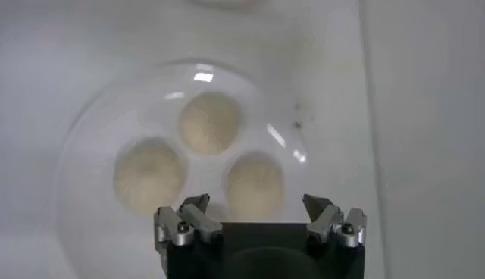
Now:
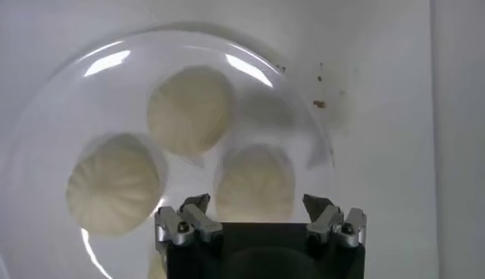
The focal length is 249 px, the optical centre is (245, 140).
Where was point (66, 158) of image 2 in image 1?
[108, 154]
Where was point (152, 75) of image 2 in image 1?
[181, 96]
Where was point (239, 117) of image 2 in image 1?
[243, 131]
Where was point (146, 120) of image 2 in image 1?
[174, 129]
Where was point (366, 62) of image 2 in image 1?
[330, 99]
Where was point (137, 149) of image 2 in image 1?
[165, 150]
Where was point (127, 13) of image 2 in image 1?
[164, 51]
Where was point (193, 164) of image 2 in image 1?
[207, 164]
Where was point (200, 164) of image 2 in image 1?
[213, 164]
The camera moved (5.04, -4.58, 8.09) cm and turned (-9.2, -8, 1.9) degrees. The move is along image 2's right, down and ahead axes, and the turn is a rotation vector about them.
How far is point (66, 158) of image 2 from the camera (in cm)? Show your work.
Match in image 1: (108, 154)
Lens distortion: small
With the camera's turn undone = (108, 154) rotated by (9.2, 8, -1.9) degrees = (150, 118)
Parallax in x = 150 - 66 = 84 px
Pixels from centre = 150 - 245 = -95 px
Depth = (focal length * move right - pixels from centre * move ahead) / parallax = (249 * 5.04 - (-95) * 8.09) / 84 = (1254.96 - (-768.55)) / 84 = 2023.51 / 84 = 24.1 cm
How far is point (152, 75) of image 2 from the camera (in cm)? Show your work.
Match in image 1: (181, 96)
Lens distortion: small
With the camera's turn undone = (181, 96) rotated by (9.2, 8, -1.9) degrees = (213, 57)
Parallax in x = 213 - 152 = 61 px
Pixels from centre = 213 - 245 = -32 px
Depth = (focal length * move right - pixels from centre * move ahead) / parallax = (249 * 5.04 - (-32) * 8.09) / 61 = (1254.96 - (-258.88)) / 61 = 1513.84 / 61 = 24.8 cm
